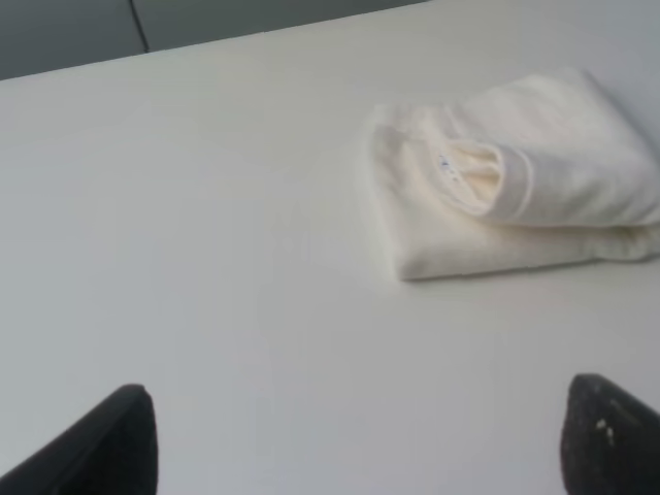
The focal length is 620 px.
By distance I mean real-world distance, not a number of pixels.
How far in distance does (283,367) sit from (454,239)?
15.1 cm

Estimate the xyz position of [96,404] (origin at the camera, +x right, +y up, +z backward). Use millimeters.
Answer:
(-156, -100, -411)

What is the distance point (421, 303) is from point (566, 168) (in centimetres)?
13.5

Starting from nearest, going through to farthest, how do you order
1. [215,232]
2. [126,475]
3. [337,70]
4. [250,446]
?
[126,475] → [250,446] → [215,232] → [337,70]

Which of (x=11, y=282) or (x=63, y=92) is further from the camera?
(x=63, y=92)

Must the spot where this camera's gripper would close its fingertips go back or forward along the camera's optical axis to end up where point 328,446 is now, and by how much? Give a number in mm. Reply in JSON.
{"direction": "forward", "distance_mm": 264}

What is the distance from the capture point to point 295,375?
1.373 ft

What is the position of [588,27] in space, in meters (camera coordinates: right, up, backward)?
(0.268, 0.238, -0.671)

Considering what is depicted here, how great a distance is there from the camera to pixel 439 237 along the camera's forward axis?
1.480ft

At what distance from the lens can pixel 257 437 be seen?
39.3 cm

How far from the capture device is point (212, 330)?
44.3 cm

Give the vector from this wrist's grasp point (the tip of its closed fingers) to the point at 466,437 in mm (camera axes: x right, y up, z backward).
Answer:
(77, -85, -264)

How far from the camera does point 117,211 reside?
51.7cm

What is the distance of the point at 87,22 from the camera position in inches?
26.32

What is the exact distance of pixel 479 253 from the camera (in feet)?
1.475

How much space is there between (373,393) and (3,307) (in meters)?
0.276

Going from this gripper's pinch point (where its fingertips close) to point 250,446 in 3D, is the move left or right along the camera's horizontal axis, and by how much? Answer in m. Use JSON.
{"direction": "left", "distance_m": 0.057}

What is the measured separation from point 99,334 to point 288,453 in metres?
0.162

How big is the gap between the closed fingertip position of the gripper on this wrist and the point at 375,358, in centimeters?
30.5

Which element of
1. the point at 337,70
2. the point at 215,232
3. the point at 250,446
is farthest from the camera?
the point at 337,70

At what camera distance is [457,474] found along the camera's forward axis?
373mm

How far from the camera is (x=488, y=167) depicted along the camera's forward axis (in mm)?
444

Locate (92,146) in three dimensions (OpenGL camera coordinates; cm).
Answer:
(-22.0, 9.4, -56.8)

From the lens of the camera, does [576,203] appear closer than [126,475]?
No

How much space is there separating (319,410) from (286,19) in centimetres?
48.9

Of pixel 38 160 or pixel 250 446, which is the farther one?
pixel 38 160

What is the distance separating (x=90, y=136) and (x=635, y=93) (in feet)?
1.676
